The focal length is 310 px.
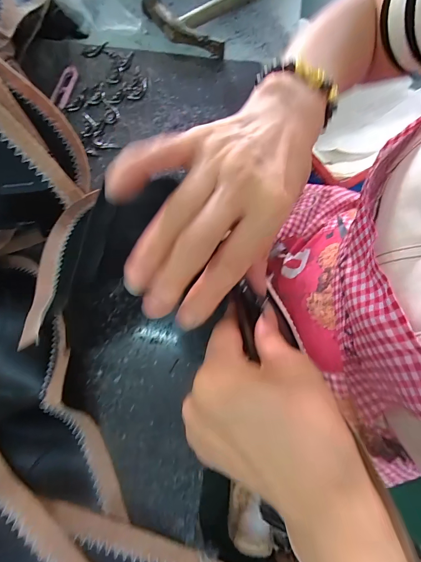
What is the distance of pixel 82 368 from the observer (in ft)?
0.973

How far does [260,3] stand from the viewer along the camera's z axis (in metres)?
0.456

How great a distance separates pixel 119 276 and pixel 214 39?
34.8 centimetres

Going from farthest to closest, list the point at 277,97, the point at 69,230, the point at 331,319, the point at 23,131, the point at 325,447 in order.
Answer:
the point at 331,319, the point at 69,230, the point at 23,131, the point at 277,97, the point at 325,447

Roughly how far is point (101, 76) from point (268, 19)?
27.1 centimetres

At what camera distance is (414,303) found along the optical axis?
210 millimetres

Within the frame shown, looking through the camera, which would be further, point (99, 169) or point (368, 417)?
point (99, 169)

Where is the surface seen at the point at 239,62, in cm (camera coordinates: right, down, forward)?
(4.0, -30.3, 41.4)

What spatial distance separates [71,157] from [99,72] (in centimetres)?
18.5

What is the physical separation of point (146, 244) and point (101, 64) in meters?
0.396

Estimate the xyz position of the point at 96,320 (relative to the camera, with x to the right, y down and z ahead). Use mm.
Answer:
(-113, 37, 308)

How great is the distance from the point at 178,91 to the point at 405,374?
15.48 inches

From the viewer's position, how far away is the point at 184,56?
418 millimetres

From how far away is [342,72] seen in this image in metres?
0.286

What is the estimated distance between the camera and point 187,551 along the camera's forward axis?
26.1cm

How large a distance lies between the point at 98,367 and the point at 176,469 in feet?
0.365

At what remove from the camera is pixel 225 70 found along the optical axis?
410 mm

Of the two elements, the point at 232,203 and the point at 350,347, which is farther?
the point at 350,347

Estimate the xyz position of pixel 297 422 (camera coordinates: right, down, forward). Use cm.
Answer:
(3.9, 6.3, 14.9)

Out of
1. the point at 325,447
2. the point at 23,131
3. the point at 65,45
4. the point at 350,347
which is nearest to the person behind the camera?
the point at 325,447

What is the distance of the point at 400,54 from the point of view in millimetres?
271

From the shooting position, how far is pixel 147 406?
0.289 metres

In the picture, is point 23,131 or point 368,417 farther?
point 368,417
